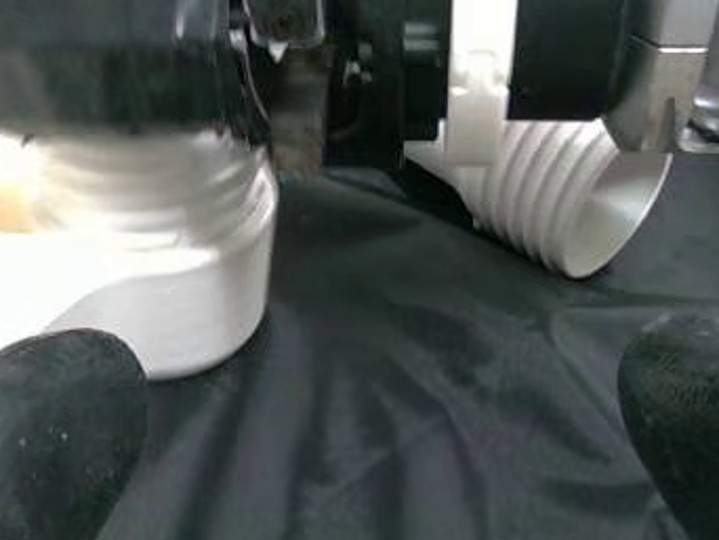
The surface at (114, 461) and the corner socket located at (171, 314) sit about 7.3 cm from each other.
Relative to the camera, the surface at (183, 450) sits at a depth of 15.7 cm.
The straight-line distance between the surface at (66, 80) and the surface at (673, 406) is 8.8 cm.
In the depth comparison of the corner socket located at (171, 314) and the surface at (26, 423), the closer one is the surface at (26, 423).
